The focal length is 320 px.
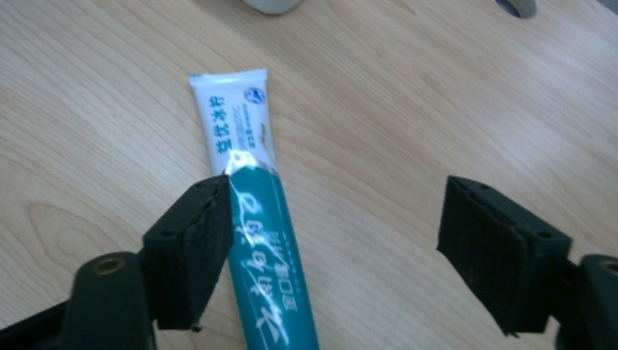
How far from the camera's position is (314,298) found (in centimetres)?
16.6

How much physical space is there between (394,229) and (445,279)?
41 mm

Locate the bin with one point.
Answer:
(270, 5)

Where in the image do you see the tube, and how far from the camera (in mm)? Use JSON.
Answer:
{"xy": [251, 219], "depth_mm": 152}

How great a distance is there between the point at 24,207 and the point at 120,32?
0.115 m

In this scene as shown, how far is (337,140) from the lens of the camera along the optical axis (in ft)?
0.664

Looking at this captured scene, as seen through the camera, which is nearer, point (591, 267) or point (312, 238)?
point (591, 267)

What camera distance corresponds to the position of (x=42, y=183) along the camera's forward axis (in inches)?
6.13

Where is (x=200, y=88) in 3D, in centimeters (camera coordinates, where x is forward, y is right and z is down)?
(18.2, -6.2, -5.0)

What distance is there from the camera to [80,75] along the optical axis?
0.590 feet

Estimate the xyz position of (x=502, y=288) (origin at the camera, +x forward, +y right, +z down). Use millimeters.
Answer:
(72, 45, 26)

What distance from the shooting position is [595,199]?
0.234m

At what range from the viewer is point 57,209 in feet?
0.503

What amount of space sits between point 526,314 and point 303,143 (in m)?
0.146

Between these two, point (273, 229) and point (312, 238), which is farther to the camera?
point (312, 238)

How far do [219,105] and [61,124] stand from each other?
83mm

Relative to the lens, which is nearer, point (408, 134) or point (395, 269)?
point (395, 269)

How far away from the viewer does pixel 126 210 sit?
0.160m

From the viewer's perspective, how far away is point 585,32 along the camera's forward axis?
309 millimetres
